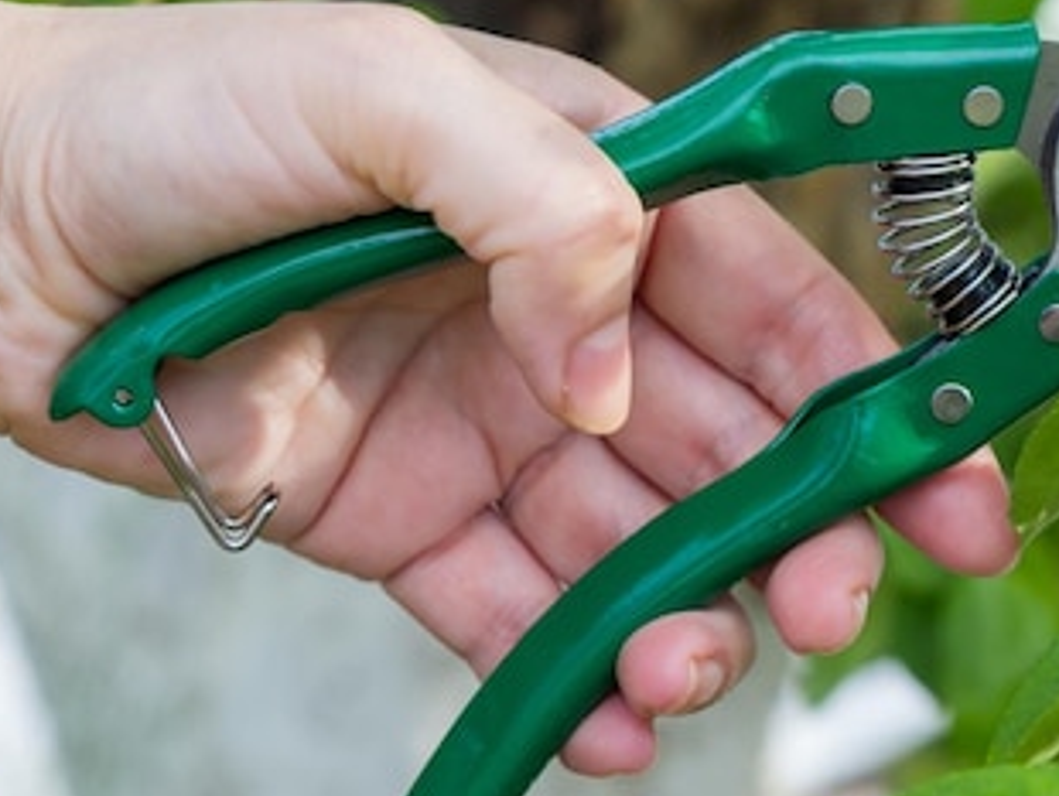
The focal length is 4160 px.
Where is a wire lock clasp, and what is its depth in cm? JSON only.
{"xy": [203, 490], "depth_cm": 65.4}
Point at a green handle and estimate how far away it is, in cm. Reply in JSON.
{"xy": [647, 148], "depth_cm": 60.7}
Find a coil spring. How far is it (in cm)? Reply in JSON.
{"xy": [941, 240], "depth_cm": 62.7}
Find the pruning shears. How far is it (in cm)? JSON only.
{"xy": [893, 418], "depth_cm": 62.4}
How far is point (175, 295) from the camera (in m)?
0.63
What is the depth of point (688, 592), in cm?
63.1
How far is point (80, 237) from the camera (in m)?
0.65
